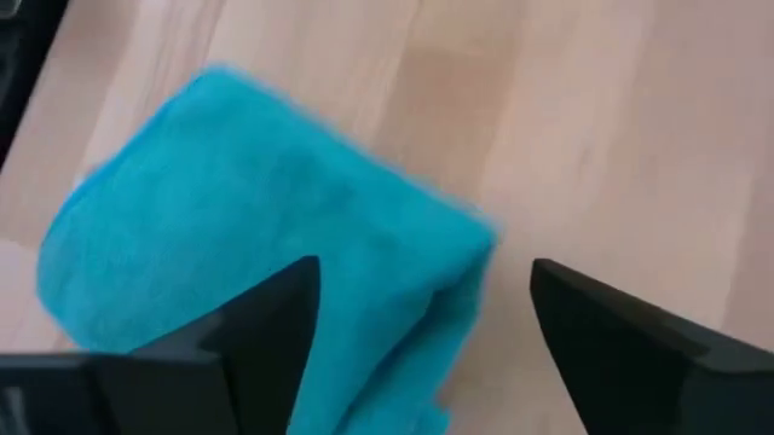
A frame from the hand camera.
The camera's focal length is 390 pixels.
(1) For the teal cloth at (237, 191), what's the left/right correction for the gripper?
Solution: Approximately 6.7 centimeters left.
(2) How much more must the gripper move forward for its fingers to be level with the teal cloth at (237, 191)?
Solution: Something like 4.5 centimeters.
